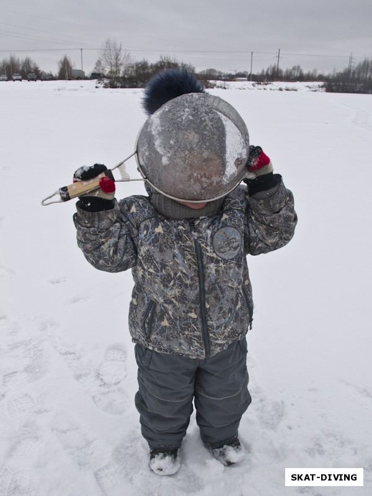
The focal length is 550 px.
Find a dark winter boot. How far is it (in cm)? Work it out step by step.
Pixel: (229, 453)
Edge pixels: (214, 456), (243, 450)
Span in the image = sqrt((243 - 214)**2 + (456 - 450)**2) = 30 px
True span ~ 8.2 cm
Depth = focal length * true span / span in the image = 550 * 8.2 / 30 = 150.3 cm
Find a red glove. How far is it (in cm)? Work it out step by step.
Pixel: (258, 163)
Edge pixels: (255, 178), (258, 146)
Span in the image = sqrt((258 - 255)**2 + (178 - 146)**2) = 32 px
True span ~ 7.2 cm
Depth = focal length * true span / span in the image = 550 * 7.2 / 32 = 123.8 cm
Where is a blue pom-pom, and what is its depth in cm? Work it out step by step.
Pixel: (168, 88)
Edge pixels: (142, 101), (194, 76)
Span in the image = sqrt((194 - 142)**2 + (101 - 76)**2) = 58 px
True span ~ 13.7 cm
Depth = focal length * true span / span in the image = 550 * 13.7 / 58 = 129.9 cm
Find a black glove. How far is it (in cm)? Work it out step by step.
Pixel: (97, 194)
Edge pixels: (89, 165), (101, 209)
Span in the image = sqrt((101 - 89)**2 + (209 - 165)**2) = 46 px
True span ~ 10.1 cm
Depth = focal length * true span / span in the image = 550 * 10.1 / 46 = 120.8 cm
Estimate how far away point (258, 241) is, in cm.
133.5
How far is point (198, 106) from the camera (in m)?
1.168
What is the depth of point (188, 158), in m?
1.152
